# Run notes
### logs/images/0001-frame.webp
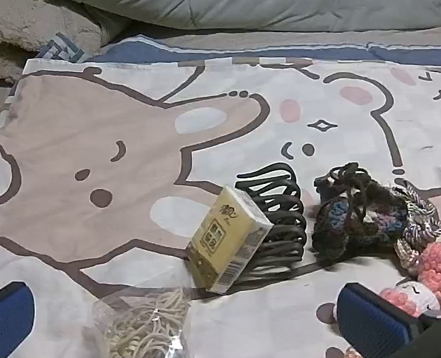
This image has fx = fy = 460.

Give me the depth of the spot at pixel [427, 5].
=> 83.0 centimetres
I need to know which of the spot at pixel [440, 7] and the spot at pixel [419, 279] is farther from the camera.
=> The spot at pixel [440, 7]
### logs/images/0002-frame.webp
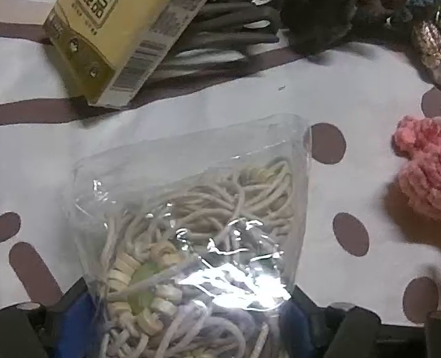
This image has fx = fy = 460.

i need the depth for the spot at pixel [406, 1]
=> 20.7 centimetres
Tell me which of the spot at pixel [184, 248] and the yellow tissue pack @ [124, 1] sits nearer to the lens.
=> The spot at pixel [184, 248]
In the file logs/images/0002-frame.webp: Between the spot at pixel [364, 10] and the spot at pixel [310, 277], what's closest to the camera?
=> The spot at pixel [310, 277]
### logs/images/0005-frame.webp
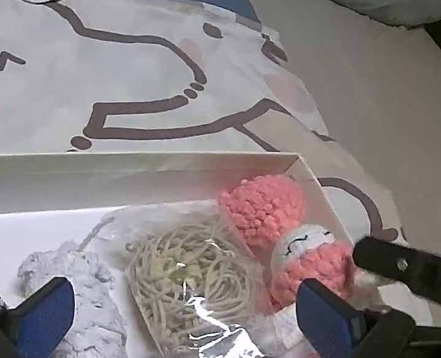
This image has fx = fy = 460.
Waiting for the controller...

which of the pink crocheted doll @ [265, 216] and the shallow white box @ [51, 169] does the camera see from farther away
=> The pink crocheted doll
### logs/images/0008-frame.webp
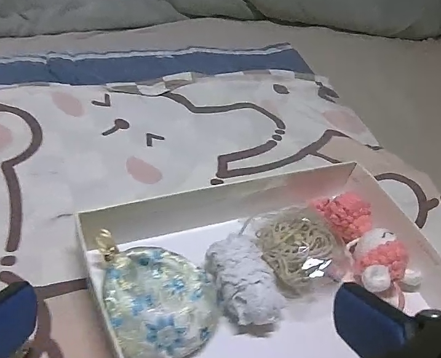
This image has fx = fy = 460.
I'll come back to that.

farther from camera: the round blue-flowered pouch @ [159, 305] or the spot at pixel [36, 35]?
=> The spot at pixel [36, 35]
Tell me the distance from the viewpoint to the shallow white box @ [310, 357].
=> 36.2 centimetres
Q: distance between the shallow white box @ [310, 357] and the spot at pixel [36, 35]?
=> 59.4 centimetres
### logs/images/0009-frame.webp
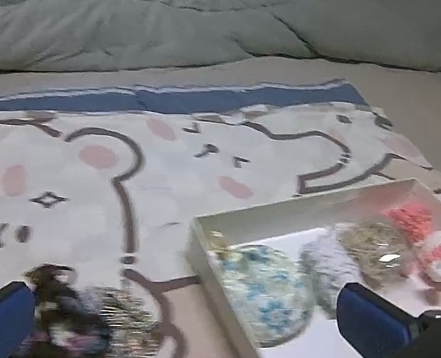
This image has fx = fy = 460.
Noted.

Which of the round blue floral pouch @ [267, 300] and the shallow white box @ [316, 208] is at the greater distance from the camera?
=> The shallow white box
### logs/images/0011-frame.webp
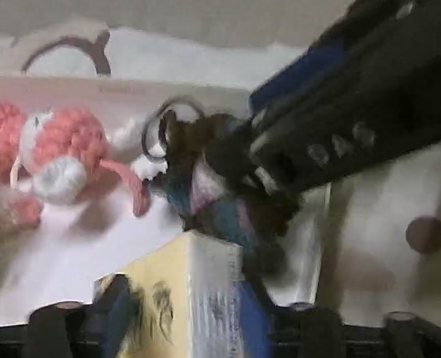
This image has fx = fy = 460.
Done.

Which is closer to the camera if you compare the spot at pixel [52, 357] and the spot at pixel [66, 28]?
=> The spot at pixel [52, 357]
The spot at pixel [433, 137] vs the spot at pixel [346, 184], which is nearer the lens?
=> The spot at pixel [433, 137]
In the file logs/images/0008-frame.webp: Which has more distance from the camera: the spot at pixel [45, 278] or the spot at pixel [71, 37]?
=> The spot at pixel [71, 37]
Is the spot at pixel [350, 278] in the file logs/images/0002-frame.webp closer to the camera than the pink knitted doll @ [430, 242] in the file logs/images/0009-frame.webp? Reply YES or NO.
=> YES
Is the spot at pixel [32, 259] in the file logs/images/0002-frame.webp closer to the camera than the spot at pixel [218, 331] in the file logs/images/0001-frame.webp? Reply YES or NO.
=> YES
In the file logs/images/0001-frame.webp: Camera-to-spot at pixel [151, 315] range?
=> 32.6 centimetres
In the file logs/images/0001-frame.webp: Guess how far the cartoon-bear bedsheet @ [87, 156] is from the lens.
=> 53.6 centimetres
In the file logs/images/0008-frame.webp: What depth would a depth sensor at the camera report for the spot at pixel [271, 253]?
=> 40.2 centimetres
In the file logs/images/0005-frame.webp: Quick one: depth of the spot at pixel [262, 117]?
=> 41.6 centimetres
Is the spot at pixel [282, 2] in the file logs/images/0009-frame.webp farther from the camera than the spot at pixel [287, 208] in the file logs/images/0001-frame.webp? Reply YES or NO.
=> YES
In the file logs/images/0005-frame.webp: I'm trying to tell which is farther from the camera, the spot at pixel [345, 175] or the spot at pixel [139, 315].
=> The spot at pixel [345, 175]
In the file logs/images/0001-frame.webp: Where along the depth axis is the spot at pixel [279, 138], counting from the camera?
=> 54.8 centimetres
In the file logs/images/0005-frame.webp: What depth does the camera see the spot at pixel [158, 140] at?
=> 34.3 centimetres
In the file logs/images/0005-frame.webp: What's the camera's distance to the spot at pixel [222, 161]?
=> 30.7 centimetres
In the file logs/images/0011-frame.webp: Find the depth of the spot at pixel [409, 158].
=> 27.7 centimetres
